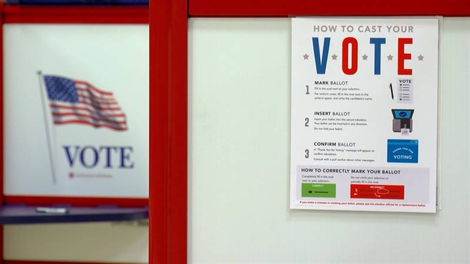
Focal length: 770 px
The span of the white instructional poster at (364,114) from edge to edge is 8 inches.
